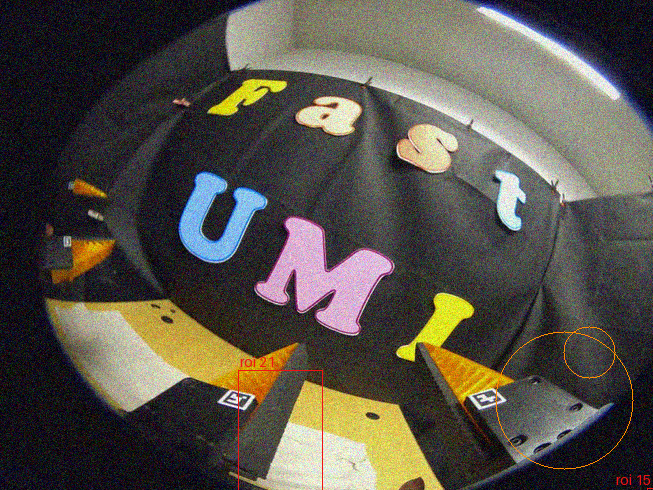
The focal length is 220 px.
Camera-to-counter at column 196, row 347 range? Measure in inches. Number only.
24.2

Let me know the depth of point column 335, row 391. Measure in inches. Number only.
27.6

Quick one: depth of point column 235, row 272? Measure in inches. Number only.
28.4

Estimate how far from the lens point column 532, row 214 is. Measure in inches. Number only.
23.9

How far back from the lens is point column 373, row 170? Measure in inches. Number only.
26.3

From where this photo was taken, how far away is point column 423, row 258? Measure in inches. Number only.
24.7

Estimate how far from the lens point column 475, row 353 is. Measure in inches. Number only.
22.7

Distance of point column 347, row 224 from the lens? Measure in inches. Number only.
26.1

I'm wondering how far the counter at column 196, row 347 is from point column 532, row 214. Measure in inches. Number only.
58.2

